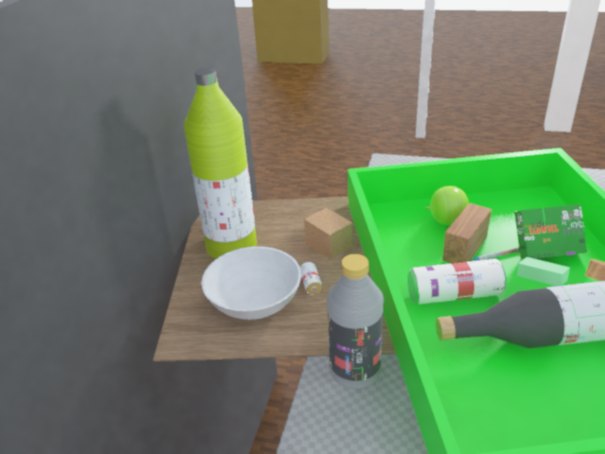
(1) How far away from the viewer does the battery at (x=310, y=278) sit? No need to be exact. Use a full sentence.
Solution: The depth of the battery at (x=310, y=278) is 88 centimeters.
(2) Q: distance between the battery at (x=310, y=278) and the block at (x=543, y=271)? No need to be exact. Use a full sentence.
Solution: The battery at (x=310, y=278) and the block at (x=543, y=271) are 33 centimeters apart.
(3) The bowl at (x=251, y=282) is how far from the camera? No need to be exact. Use a full sentence.
Solution: The camera is separated from the bowl at (x=251, y=282) by 91 centimeters.
(4) What depth would a depth sensor at the camera report for the spot at (x=426, y=342)? No need to be exact. Use a full sentence.
Solution: The depth at the spot at (x=426, y=342) is 79 centimeters.
(5) What's the z-distance of the spot at (x=343, y=309) from the camera? No need to be exact. Use a full sentence.
Solution: The distance from the camera to the spot at (x=343, y=309) is 67 centimeters.
(6) What's the range from the camera to the box at (x=328, y=233)? No need to be exact. Use a full sentence.
Solution: Seen from the camera, the box at (x=328, y=233) lies at a depth of 93 centimeters.
(7) Camera-to-block at (x=543, y=271) range? No need to be exact. Use a full sentence.
Solution: The estimated depth of the block at (x=543, y=271) from the camera is 80 centimeters.
